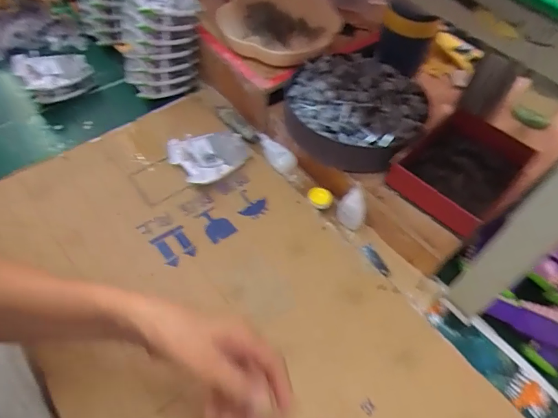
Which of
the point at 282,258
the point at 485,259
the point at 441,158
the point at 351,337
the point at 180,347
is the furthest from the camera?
the point at 441,158

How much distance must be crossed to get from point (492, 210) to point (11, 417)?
64.6 cm

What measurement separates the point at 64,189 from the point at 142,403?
12.85 inches

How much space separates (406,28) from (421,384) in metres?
0.513

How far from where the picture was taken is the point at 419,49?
69.8 cm

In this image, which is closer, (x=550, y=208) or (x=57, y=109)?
(x=550, y=208)

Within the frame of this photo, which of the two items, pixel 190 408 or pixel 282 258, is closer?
pixel 190 408

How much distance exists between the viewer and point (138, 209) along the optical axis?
60.0 cm

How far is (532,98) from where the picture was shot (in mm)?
700

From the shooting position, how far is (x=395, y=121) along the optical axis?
598mm

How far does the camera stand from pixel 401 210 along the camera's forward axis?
0.577m

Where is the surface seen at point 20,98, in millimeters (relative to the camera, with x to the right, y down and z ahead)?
(-437, -188, 717)

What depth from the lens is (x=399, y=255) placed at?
0.595 m

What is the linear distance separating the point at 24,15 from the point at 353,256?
721 millimetres

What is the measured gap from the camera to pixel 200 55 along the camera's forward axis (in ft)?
2.343

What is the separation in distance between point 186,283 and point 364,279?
0.226 meters

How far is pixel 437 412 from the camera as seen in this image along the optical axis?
47.0 centimetres

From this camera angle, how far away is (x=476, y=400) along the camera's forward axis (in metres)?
0.478

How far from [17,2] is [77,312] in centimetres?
69.0

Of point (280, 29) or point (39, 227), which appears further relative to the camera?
point (280, 29)

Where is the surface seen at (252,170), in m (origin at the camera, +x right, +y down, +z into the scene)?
(-0.040, -0.059, 0.653)

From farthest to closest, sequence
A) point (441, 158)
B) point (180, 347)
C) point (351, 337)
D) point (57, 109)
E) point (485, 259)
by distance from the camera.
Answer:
point (57, 109) → point (441, 158) → point (351, 337) → point (485, 259) → point (180, 347)

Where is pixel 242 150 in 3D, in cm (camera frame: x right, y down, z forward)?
(-5.7, -9.2, 66.3)
